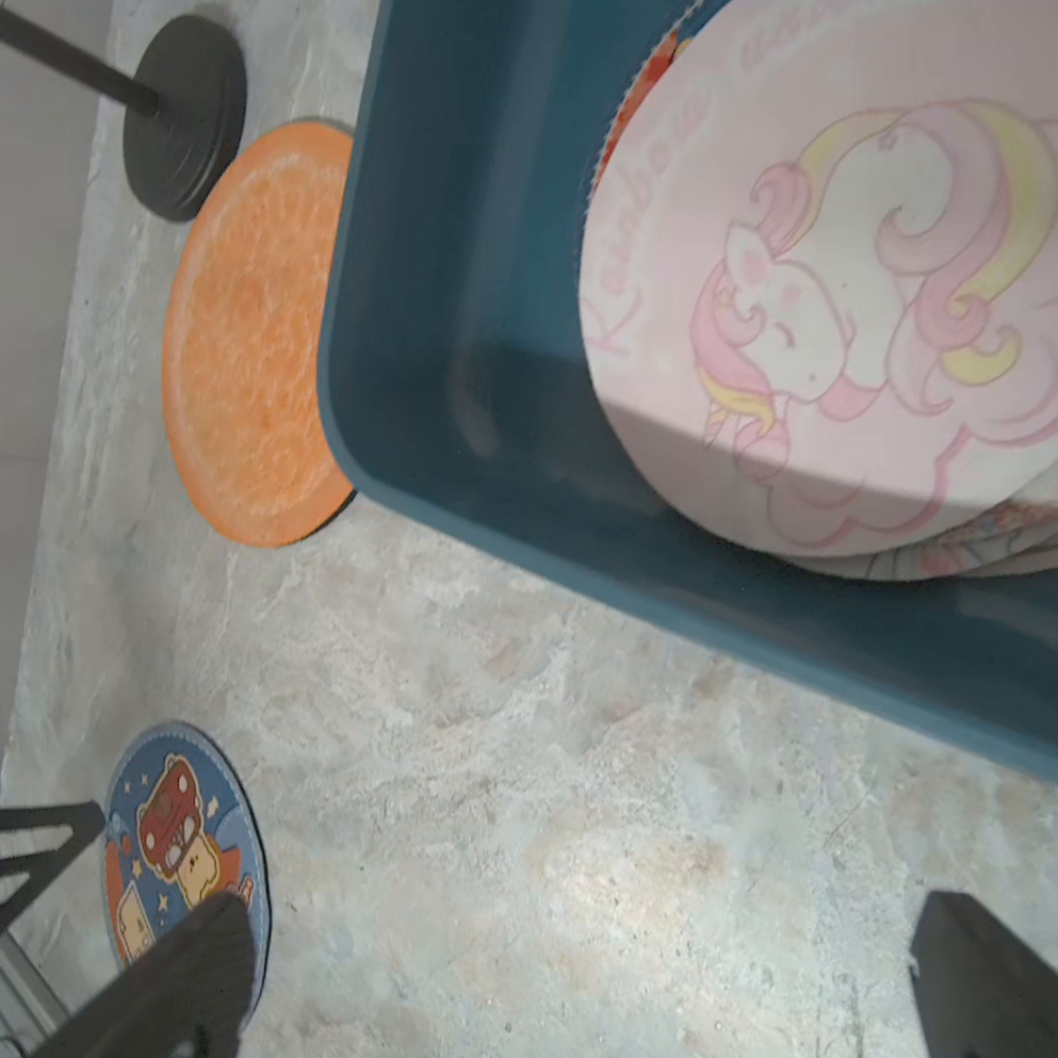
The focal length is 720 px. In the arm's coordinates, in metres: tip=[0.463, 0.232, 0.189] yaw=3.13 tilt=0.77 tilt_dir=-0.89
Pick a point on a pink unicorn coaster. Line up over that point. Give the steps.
Pink unicorn coaster: at (884, 224)
Going straight down, the gripper lands at: (856, 721)
Offset right in the picture ≈ 0.019 m
Offset up in the picture ≈ 0.143 m
Picture right, in the arm's axes = (cos(yaw), sin(yaw)) = (cos(3.13), sin(3.13)) = (-1.000, 0.012)
Picture up, in the arm's axes = (-sin(yaw), cos(yaw)) = (-0.012, -1.000)
Move = offset right · picture right + offset up · picture up = 0.019 · (-1.000, 0.012) + 0.143 · (-0.012, -1.000) = (-0.021, -0.143) m
Goal = tip + move = (0.463, 0.232) + (-0.021, -0.143) = (0.442, 0.089) m
Distance to move = √((-0.021)² + (-0.143)²) = 0.145 m
Lined up before moving (within 0.02 m)? 0.145 ≥ 0.02, so no
